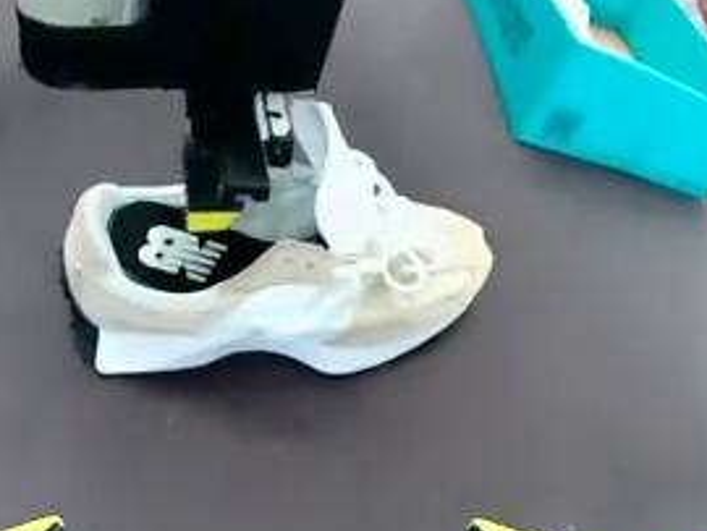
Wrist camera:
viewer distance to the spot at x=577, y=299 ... 0.464 metres
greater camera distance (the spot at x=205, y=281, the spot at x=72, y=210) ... The spot at x=72, y=210
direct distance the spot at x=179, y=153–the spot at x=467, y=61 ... 0.366 metres
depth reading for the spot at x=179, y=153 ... 0.441 metres
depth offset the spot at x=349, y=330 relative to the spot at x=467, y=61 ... -0.284 metres
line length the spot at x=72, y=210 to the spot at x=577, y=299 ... 0.429 metres
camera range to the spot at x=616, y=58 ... 0.455 metres
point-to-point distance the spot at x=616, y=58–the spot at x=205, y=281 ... 0.422 metres
